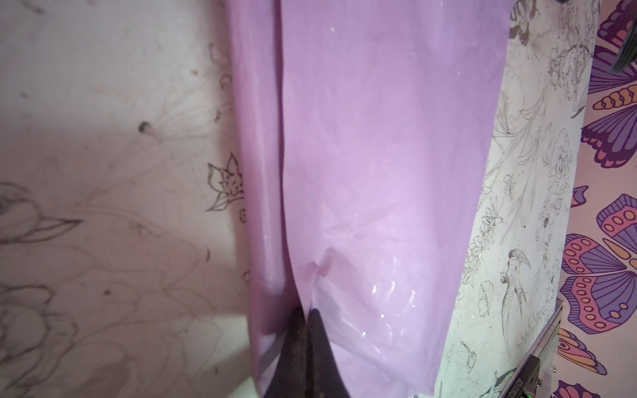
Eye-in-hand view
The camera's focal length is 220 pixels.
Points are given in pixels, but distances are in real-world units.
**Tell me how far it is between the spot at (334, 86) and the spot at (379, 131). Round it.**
3 cm

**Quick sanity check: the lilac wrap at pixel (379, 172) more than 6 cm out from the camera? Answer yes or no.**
Yes

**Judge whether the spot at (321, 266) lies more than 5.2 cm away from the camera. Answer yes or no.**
Yes

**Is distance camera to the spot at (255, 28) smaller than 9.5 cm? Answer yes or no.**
Yes

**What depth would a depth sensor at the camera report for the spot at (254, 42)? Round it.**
7 cm

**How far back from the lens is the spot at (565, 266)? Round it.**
47 cm

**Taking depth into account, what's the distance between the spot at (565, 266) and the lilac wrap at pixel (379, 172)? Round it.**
65 cm

